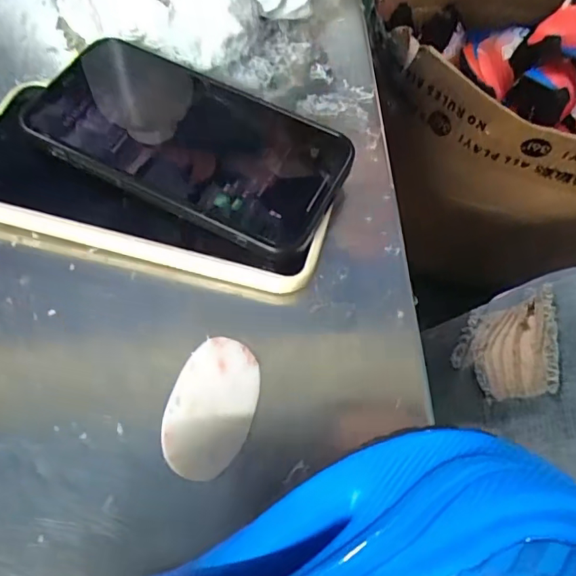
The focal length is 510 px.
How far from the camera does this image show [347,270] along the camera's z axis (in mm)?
237

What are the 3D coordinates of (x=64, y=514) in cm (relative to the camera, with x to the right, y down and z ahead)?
(-8.2, 8.3, 18.8)

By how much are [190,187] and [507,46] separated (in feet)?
2.792

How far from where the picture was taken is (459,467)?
13.5 centimetres

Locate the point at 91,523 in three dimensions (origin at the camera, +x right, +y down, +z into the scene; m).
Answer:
(-0.072, 0.086, 0.187)

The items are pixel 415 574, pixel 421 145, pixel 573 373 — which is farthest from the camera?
pixel 421 145

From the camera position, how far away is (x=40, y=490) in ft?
0.629

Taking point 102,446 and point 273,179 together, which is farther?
point 273,179

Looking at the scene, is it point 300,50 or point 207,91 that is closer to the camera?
point 207,91

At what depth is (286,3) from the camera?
282mm

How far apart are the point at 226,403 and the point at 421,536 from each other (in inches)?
3.98

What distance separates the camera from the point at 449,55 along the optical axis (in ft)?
2.877

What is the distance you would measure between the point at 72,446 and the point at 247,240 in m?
0.107

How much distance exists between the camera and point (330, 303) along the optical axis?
0.230 m

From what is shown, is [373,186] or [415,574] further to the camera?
[373,186]

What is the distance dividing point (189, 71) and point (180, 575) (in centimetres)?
22.4

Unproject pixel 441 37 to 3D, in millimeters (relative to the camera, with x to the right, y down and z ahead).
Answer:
(276, -450, 918)

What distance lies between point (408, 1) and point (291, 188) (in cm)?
85.5

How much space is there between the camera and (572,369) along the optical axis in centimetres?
34.2

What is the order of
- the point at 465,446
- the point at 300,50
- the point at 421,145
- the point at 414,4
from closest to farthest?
the point at 465,446 → the point at 300,50 → the point at 421,145 → the point at 414,4

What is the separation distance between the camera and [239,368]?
211mm

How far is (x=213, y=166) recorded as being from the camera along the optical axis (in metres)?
0.237

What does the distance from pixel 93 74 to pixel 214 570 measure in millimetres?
225
